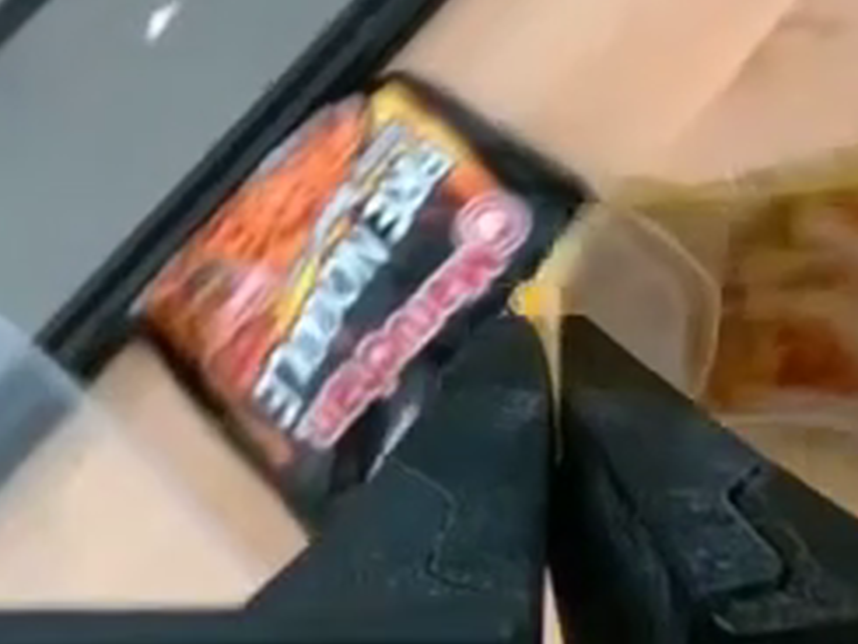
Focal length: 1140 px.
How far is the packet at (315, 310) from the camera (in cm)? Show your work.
True size ~ 13.2 cm
Edge pixels: (227, 422), (470, 114)
Size in pixels = sqrt((470 - 227)**2 + (422 - 114)**2) = 392 px
Depth = focal length * true size / size in pixels = 1140 * 13.2 / 392 = 38.4 cm
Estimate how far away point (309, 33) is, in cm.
155.2
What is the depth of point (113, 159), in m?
1.544
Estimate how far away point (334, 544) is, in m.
0.062
